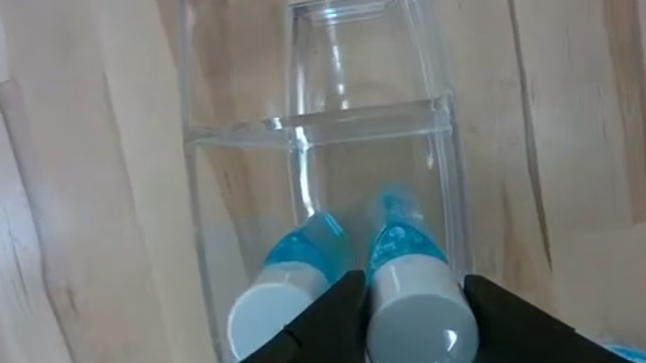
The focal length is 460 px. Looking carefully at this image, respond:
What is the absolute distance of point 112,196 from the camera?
0.217 meters

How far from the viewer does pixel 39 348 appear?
23.4 centimetres

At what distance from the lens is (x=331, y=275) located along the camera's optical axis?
13.3 cm

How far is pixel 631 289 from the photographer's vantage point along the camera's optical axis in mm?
163

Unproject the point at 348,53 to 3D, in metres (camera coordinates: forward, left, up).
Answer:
(0.186, -0.011, 0.051)

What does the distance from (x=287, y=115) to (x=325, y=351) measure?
138mm

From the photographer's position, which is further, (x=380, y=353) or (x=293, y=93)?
(x=293, y=93)

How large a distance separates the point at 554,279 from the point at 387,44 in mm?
115

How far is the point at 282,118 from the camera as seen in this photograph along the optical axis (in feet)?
0.639

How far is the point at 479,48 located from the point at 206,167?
0.124m

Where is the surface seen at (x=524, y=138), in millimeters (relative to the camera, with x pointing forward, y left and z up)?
(170, -78, 17)

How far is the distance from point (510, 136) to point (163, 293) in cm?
16.8

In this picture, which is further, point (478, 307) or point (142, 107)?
point (142, 107)

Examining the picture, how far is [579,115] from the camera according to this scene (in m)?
0.164

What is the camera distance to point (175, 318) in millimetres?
214

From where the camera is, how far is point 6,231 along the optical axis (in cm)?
23.3

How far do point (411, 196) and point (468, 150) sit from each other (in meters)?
0.029

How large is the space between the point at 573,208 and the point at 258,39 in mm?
144

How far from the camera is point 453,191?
7.05 inches

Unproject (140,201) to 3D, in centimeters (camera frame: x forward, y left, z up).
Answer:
(21.4, 8.1, -0.9)
